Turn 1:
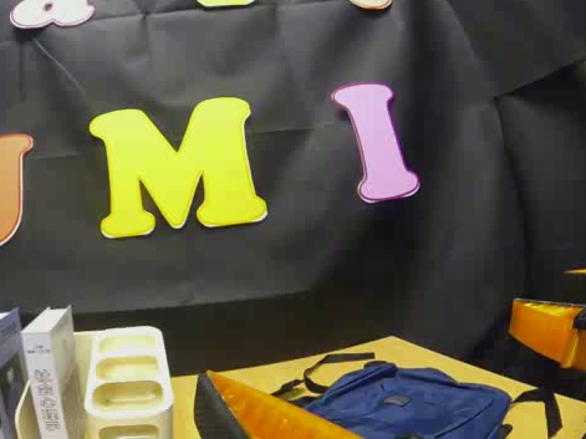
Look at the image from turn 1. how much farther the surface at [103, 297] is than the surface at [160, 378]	28 cm
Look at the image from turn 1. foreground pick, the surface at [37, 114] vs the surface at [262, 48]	The surface at [37, 114]
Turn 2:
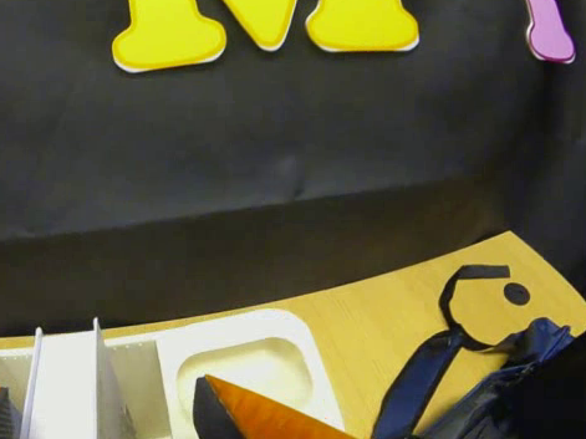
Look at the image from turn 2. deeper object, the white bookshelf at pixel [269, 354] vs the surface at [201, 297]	The surface at [201, 297]
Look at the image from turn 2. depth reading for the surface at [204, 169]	40 cm
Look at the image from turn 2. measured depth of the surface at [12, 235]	34 cm
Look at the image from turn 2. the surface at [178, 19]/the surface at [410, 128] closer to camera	The surface at [178, 19]
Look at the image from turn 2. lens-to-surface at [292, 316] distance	26 cm
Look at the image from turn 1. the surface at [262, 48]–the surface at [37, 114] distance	54 cm
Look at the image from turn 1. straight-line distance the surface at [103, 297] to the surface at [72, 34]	69 cm
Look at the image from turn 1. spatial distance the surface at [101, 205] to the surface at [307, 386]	55 cm
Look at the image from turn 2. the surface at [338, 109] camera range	43 cm
